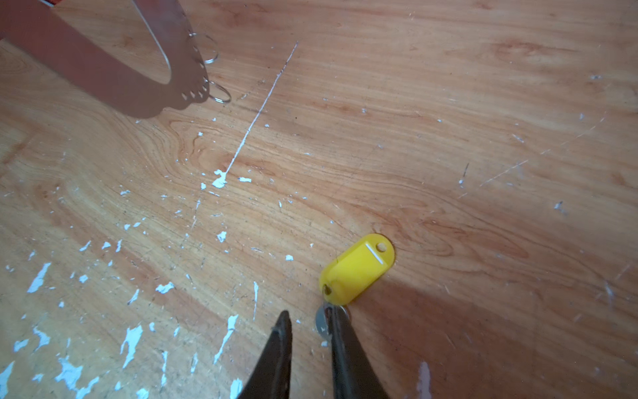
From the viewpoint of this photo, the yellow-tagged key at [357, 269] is 129 mm away.
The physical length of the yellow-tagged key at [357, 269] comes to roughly 50 mm.
